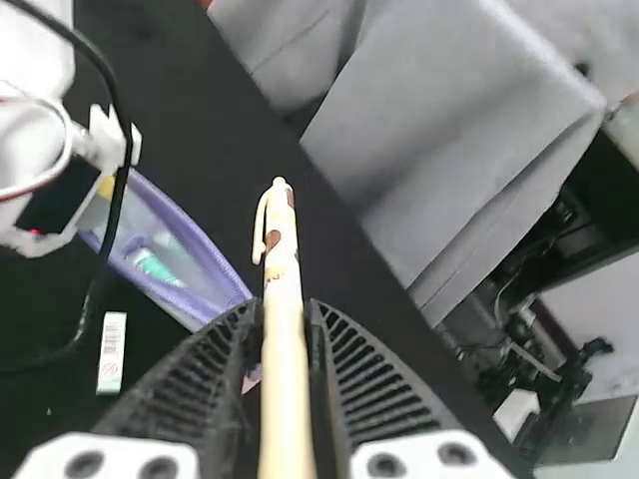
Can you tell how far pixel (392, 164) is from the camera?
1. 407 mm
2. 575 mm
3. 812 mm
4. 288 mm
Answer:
2
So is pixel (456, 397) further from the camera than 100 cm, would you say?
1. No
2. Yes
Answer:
1
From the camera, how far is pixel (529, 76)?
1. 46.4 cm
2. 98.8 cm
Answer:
1
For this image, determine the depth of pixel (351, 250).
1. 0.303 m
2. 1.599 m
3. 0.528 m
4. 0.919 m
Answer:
3
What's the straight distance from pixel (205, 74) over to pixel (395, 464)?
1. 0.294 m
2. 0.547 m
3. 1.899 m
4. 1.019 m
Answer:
2
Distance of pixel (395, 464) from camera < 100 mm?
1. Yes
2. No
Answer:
1
